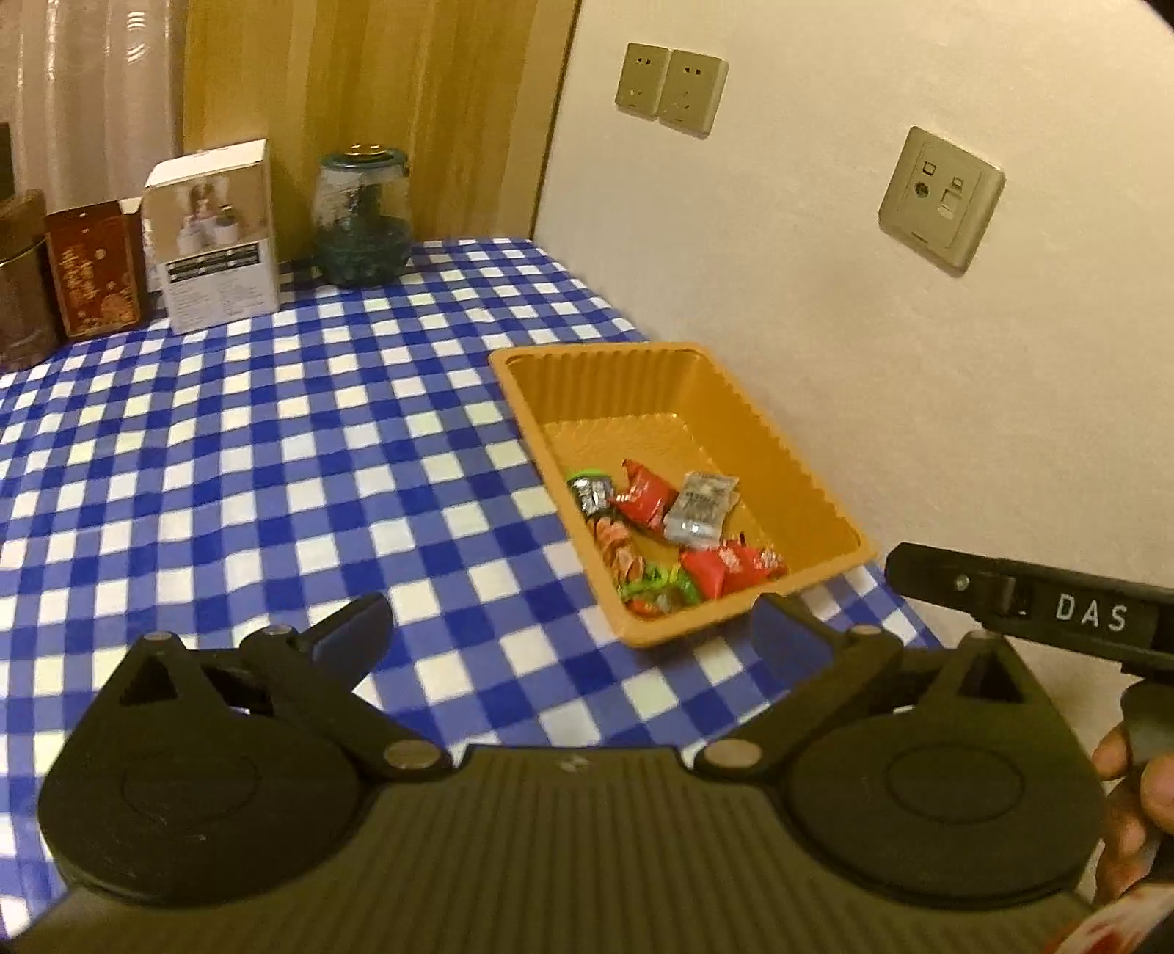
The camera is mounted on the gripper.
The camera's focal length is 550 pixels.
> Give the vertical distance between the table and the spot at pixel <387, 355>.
0 mm.
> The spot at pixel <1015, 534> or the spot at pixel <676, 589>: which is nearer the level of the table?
The spot at pixel <676, 589>.
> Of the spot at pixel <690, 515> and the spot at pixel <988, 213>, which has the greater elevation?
The spot at pixel <988, 213>.
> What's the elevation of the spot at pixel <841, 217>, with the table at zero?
230 mm.
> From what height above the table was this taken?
303 mm.
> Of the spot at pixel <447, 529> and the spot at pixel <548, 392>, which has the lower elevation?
The spot at pixel <447, 529>.
